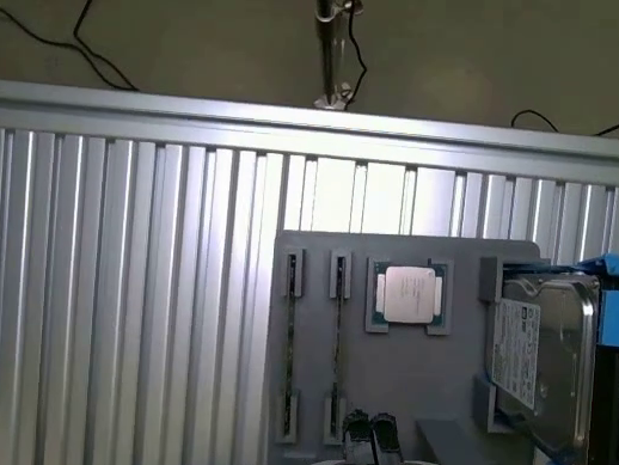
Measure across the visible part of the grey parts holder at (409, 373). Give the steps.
True span ~ 16.8 cm
Edges: (268, 352), (483, 360)
Span in the image = sqrt((483 - 268)**2 + (360 - 352)**2) = 215 px
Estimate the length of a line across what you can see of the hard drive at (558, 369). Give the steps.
True span ~ 9.9 cm
Edges: (550, 457), (567, 273)
Span in the image = sqrt((567 - 550)**2 + (457 - 273)**2) = 185 px
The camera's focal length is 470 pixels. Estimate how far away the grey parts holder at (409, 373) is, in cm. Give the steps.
Depth = focal length * true span / span in the image = 470 * 16.8 / 215 = 36.7 cm
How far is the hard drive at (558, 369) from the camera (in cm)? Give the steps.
Depth = focal length * true span / span in the image = 470 * 9.9 / 185 = 25.2 cm
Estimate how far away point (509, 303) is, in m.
0.32
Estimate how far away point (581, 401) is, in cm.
22.4
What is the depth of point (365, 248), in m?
0.36
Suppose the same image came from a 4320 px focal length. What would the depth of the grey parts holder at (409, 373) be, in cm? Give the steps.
Depth = focal length * true span / span in the image = 4320 * 16.8 / 215 = 337.6 cm
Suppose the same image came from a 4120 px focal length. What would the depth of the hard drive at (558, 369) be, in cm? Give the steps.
Depth = focal length * true span / span in the image = 4120 * 9.9 / 185 = 220.5 cm
